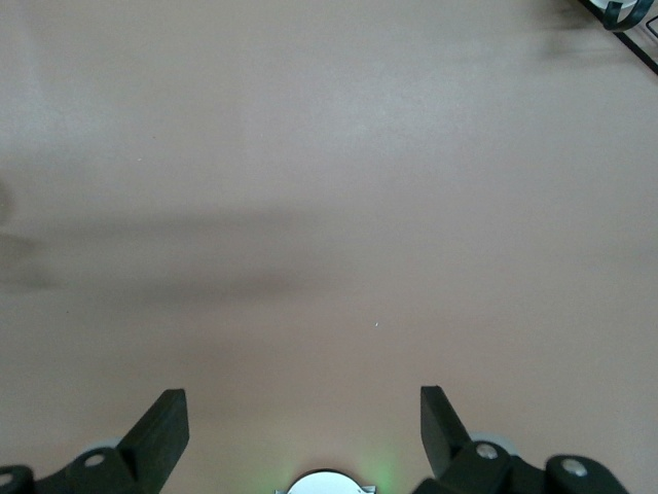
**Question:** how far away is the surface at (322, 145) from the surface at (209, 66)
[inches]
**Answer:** 7.5

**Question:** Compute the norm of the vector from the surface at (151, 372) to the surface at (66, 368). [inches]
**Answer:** 5.5

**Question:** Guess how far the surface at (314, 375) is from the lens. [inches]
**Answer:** 26.2

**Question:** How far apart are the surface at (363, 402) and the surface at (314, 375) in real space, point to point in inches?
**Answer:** 3.9

